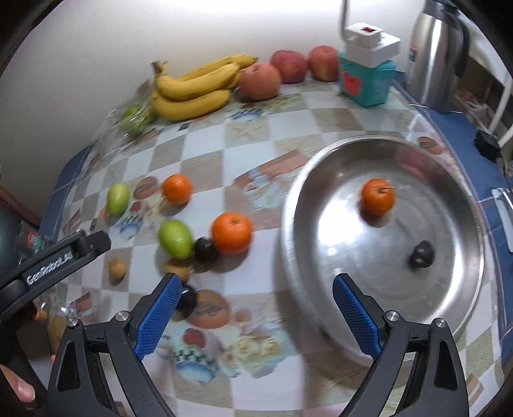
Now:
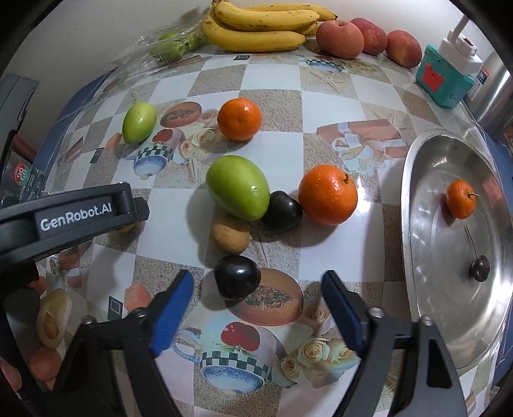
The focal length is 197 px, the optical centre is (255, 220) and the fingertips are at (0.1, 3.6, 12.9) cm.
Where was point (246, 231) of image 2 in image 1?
[185, 267]
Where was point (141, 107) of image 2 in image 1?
[117, 187]
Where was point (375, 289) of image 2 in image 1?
[287, 295]
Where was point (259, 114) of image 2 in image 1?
[188, 183]
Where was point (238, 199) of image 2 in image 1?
[170, 248]
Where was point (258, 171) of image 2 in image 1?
[183, 227]
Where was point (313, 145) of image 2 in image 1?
[229, 196]
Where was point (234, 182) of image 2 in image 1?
[167, 238]
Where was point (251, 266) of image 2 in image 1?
[187, 288]
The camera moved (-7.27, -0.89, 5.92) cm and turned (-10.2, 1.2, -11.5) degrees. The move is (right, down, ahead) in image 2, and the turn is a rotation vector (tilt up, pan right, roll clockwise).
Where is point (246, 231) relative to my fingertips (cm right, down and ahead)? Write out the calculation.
Match in image 1: (185, 267)
Lens distortion: too large to triangulate
Depth by eye ≈ 12.3 cm
Right of the camera = (x − centre x) × depth ÷ focal length = (246 − 255) × 12.3 ÷ 197 = -0.6 cm
Down from the camera = (y − centre y) × depth ÷ focal length = (231 − 220) × 12.3 ÷ 197 = 0.7 cm
Offset = (right, down, depth) − fingertips = (-0.6, 0.7, 12.3) − (0.1, 3.6, 12.9) = (-0.7, -2.9, -0.6) cm
Between the fingers? no
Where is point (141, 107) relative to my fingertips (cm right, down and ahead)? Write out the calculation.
Match in image 1: (117, 187)
Lens distortion: too large to triangulate
Depth by eye ≈ 15.8 cm
Right of the camera ≈ -12.1 cm
Down from the camera ≈ -12.0 cm
Offset = (right, down, depth) − fingertips = (-12.1, -12.0, 15.8) − (0.1, 3.6, 12.9) = (-12.2, -15.6, 2.9) cm
Between the fingers? no
